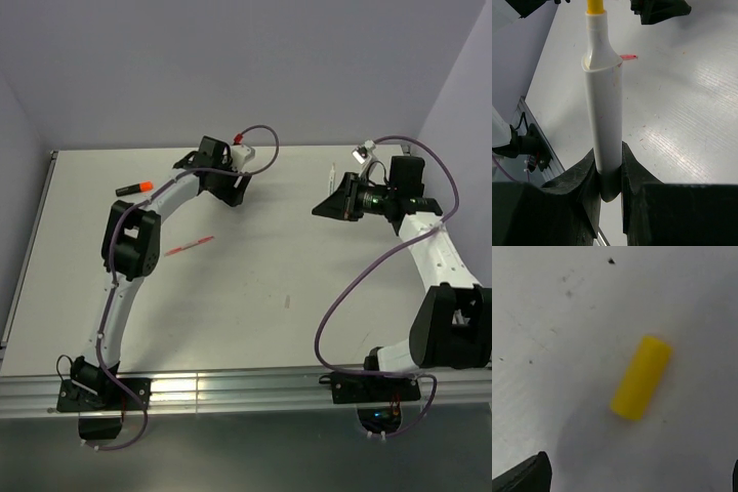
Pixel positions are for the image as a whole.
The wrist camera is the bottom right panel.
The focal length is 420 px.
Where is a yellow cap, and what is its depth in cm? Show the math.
Position in the image: (641, 376)
Edge pixels: (622, 417), (661, 339)
Span in the image = sqrt((661 - 622)**2 + (417 - 339)**2) = 87 px
True span ~ 3.3 cm
Distance from the camera = focal length * true span / span in the image = 420 * 3.3 / 87 = 15.9 cm
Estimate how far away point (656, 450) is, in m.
0.16
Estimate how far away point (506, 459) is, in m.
0.16
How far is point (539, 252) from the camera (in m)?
0.15
